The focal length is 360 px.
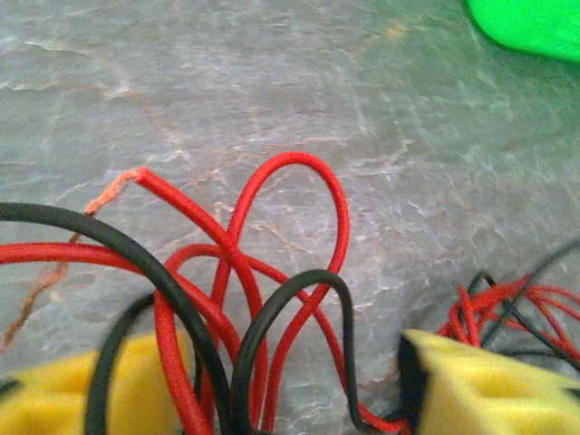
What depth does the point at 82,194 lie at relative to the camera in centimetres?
13.7

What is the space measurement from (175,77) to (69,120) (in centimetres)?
4.8

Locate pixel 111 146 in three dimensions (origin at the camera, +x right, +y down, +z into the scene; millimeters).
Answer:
(-72, -29, 145)

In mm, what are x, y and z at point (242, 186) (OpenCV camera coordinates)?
(-19, -14, 158)

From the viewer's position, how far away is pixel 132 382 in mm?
67

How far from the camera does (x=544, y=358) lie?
0.182 meters

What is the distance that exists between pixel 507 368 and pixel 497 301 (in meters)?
0.114

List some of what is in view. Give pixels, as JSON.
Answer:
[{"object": "cables", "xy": [340, 208]}]

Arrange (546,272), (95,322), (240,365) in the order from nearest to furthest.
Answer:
(240,365), (95,322), (546,272)

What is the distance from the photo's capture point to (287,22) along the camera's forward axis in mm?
188

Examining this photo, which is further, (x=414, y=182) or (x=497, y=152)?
(x=497, y=152)

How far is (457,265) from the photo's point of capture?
181mm

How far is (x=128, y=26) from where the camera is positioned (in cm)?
16.0

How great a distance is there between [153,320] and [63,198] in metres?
0.058

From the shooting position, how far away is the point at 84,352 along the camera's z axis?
0.410ft

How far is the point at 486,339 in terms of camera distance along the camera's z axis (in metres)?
0.168

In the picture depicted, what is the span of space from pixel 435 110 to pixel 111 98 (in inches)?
6.65

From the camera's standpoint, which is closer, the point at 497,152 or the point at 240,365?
the point at 240,365
